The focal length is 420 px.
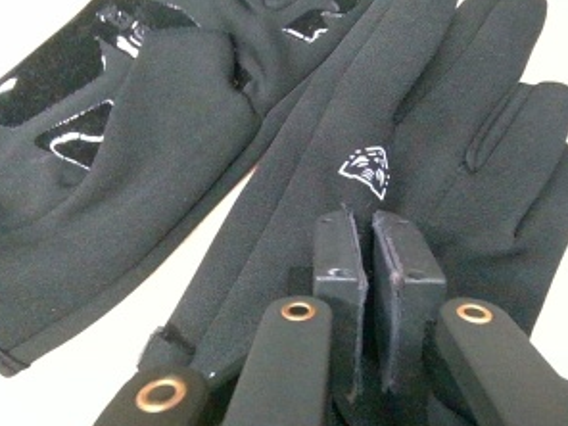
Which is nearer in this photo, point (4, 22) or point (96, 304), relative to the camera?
point (96, 304)

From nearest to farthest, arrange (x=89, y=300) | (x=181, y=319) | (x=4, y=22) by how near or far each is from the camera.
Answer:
(x=181, y=319) → (x=89, y=300) → (x=4, y=22)

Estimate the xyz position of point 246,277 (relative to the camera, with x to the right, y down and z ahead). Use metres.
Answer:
(-0.008, 0.015, 0.099)

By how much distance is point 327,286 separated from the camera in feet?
0.239

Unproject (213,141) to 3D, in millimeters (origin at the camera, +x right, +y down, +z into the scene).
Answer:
(-23, -24, 140)

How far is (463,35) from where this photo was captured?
13.7 centimetres

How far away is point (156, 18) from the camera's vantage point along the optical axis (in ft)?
0.522

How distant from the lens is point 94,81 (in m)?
0.157

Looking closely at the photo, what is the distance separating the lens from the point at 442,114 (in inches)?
4.76

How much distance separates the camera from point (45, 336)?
0.433ft

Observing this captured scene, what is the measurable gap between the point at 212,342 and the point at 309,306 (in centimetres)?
3.8

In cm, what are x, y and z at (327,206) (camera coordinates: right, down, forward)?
(1.1, -0.2, 10.0)

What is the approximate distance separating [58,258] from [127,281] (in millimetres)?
21

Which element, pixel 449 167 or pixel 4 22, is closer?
pixel 449 167

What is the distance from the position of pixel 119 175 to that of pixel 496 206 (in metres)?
0.113

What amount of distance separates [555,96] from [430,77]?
0.040 m

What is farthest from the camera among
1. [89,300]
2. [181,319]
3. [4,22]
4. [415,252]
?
[4,22]

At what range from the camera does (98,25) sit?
16.5 cm

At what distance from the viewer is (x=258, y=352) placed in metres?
0.060

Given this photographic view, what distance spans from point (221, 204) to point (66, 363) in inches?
2.71

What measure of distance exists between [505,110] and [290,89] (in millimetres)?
68

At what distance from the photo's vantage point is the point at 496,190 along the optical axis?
0.107 meters
